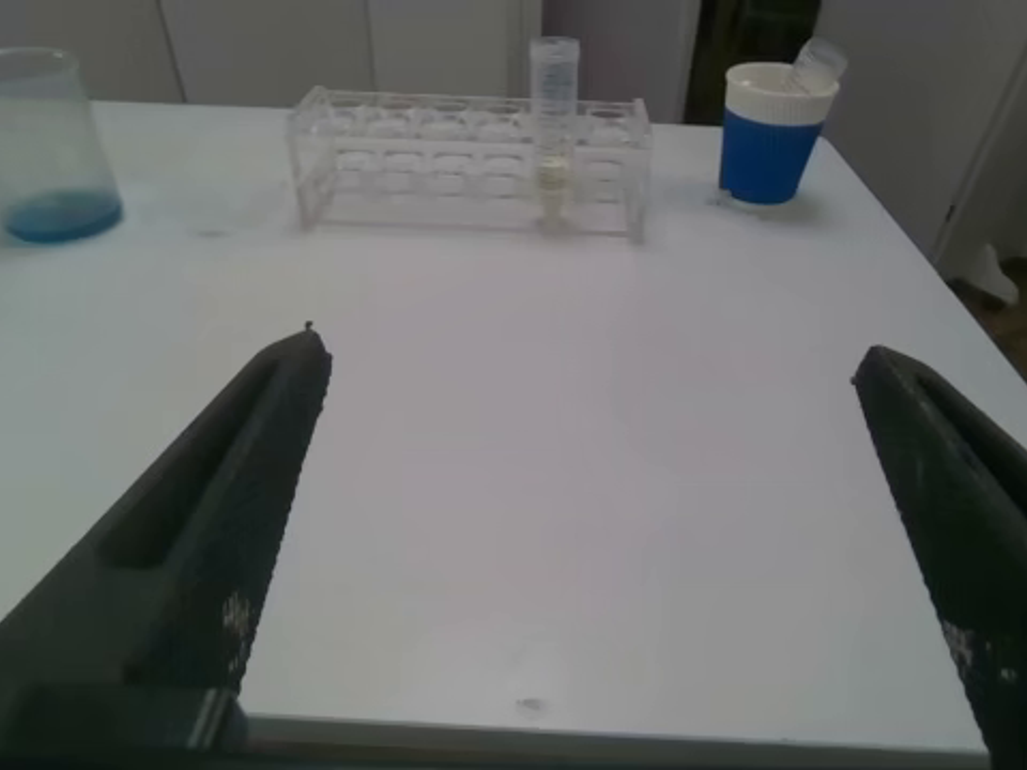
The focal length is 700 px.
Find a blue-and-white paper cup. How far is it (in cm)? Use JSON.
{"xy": [775, 114], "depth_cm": 47.2}
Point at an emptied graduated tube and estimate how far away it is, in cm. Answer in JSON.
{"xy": [555, 52], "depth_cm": 42.4}
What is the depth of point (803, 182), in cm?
56.7
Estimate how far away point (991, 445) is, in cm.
9.1
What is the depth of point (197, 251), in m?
0.457
